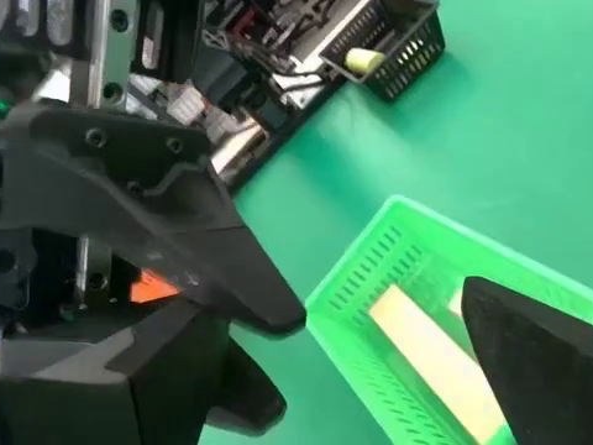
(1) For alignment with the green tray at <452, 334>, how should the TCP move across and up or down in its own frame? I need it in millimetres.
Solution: Shift 83 millimetres right and 100 millimetres down.
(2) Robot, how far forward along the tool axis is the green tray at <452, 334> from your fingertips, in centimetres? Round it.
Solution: Approximately 12 centimetres.
